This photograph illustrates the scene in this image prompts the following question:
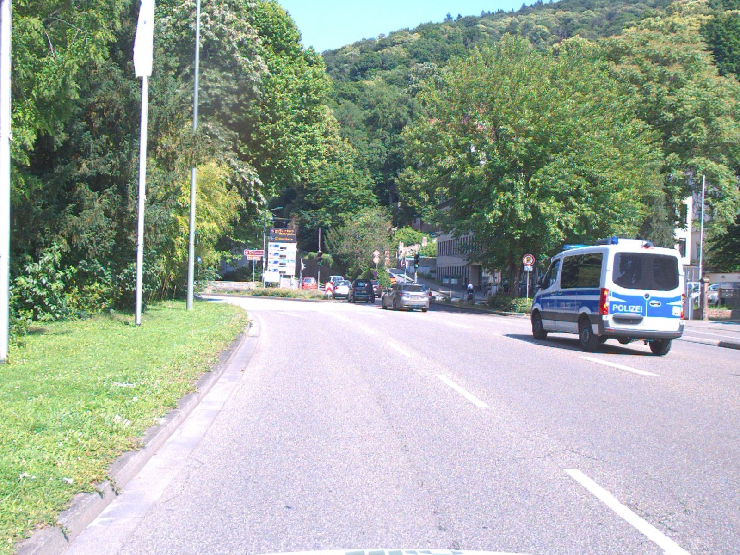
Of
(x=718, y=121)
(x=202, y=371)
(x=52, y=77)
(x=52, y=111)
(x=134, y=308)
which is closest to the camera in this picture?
(x=202, y=371)

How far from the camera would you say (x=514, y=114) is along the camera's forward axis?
37991 mm

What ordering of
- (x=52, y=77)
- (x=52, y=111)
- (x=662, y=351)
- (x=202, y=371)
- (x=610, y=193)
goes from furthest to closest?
(x=610, y=193)
(x=662, y=351)
(x=52, y=111)
(x=52, y=77)
(x=202, y=371)

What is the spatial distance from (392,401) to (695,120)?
49.1m

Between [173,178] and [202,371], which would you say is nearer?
[202,371]

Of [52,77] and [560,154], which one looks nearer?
[52,77]

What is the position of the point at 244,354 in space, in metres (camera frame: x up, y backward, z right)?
(-1.46, -14.85, -2.50)

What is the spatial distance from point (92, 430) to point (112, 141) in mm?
15148

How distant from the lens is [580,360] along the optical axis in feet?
46.4

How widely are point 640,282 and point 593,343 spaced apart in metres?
1.88

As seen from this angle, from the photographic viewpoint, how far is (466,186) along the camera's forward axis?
1727 inches

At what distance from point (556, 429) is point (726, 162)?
6197cm

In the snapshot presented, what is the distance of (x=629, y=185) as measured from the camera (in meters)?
41.6

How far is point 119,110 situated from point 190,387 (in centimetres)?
1191

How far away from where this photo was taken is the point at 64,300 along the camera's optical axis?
18.4 metres

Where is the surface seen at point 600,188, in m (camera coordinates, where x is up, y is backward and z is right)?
(4.51, -39.64, 12.18)

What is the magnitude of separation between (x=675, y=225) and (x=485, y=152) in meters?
30.2

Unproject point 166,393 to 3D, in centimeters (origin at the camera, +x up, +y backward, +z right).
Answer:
(-130, -872, -238)

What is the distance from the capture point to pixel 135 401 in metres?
7.91

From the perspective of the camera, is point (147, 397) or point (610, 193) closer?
point (147, 397)

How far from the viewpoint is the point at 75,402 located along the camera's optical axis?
7796 mm

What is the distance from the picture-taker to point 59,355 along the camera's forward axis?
38.2 ft

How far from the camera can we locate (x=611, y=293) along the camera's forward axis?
16.2m
